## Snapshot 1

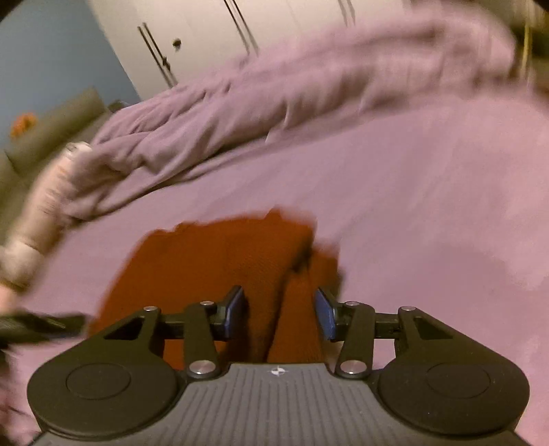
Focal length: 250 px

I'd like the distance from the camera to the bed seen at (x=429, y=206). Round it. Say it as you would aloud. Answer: twenty-two centimetres
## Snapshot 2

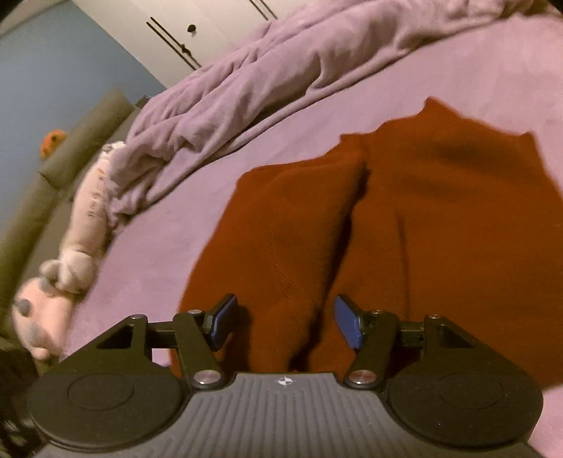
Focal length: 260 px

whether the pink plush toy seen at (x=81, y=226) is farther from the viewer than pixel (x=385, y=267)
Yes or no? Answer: yes
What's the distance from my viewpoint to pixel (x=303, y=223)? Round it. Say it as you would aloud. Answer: eighteen centimetres
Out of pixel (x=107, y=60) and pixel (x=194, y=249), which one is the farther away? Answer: pixel (x=107, y=60)
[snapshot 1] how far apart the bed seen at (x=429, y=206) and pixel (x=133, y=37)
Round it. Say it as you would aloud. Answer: two hundred sixty-six centimetres
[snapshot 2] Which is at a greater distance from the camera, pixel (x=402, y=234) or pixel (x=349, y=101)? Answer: pixel (x=349, y=101)
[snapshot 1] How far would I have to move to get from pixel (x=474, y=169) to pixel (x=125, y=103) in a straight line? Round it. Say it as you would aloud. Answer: two hundred fifty-seven centimetres
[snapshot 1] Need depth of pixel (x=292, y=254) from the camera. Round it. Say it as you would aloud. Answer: seventeen centimetres
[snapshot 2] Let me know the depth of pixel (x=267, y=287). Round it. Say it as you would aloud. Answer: sixteen centimetres
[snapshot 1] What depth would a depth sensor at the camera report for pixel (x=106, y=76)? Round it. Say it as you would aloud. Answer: one hundred sixty-three centimetres
